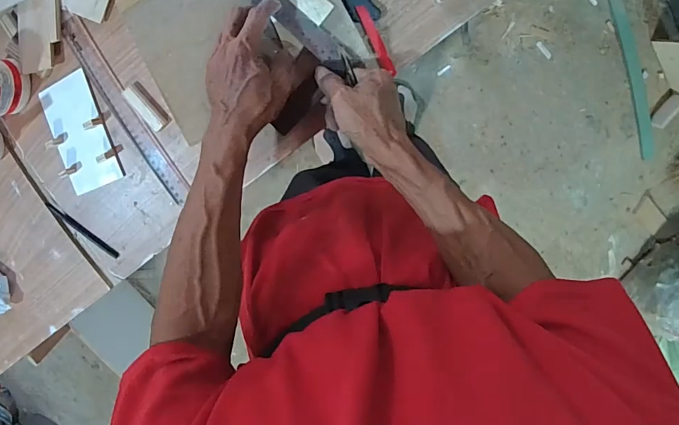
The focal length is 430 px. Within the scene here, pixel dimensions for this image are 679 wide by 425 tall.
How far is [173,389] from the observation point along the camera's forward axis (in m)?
0.302

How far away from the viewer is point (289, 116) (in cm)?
46.0

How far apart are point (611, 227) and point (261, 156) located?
1.481 metres

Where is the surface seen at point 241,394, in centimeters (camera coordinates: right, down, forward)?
(-6.5, 12.9, 27.9)

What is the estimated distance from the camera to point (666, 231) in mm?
1443

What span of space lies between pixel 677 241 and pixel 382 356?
1.821 metres

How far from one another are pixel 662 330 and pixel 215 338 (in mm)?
1707

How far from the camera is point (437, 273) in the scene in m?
0.409

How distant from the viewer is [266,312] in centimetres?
43.2

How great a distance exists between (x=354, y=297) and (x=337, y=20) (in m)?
0.290

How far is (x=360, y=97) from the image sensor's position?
0.401m

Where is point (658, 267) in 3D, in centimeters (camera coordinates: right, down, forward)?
(125.9, 26.1, 135.7)

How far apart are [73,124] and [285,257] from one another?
13.28 inches

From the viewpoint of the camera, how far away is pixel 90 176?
1.689 feet

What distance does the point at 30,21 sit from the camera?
0.429 meters

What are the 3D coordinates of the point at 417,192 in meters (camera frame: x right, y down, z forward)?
(0.073, -0.018, 0.400)

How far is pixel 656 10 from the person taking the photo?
1113 millimetres
